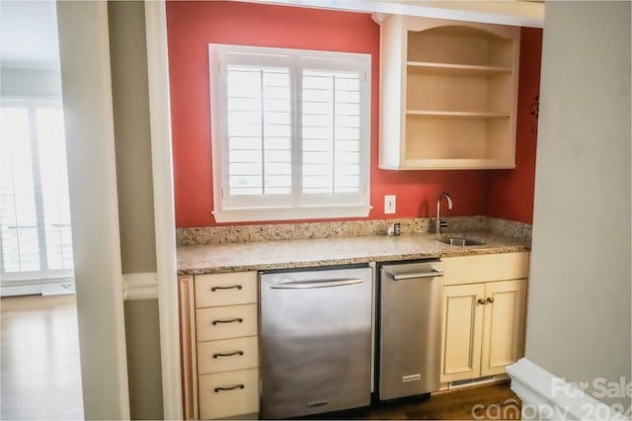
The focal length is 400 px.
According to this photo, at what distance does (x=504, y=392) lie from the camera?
2.60 meters

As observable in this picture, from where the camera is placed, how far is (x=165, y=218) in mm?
1420

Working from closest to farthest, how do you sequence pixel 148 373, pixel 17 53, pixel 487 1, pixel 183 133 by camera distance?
pixel 148 373 < pixel 487 1 < pixel 183 133 < pixel 17 53

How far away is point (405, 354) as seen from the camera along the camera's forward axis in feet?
7.83

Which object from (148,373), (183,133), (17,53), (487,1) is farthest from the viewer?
(17,53)

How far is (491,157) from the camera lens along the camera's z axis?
9.95ft

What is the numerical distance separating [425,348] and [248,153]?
1652mm

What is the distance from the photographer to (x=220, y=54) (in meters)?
2.54

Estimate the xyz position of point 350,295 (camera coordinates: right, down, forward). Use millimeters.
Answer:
(192, 482, 2256)

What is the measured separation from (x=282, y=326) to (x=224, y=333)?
0.31 meters

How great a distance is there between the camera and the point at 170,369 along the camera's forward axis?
58.0 inches

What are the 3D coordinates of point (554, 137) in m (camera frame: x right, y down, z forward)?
(0.38, -0.11, 0.63)

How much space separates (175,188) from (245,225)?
51 cm

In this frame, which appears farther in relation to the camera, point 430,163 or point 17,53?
point 17,53

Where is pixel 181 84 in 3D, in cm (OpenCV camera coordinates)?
(-85, -79, 251)

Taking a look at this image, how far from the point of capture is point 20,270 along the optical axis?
4.77m

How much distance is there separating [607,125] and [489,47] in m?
2.85

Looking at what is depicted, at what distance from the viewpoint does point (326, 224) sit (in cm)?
286

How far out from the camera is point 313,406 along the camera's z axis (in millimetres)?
2260

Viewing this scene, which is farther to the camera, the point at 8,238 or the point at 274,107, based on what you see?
the point at 8,238

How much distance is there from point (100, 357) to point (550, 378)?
1320 mm

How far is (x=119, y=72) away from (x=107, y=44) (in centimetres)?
9
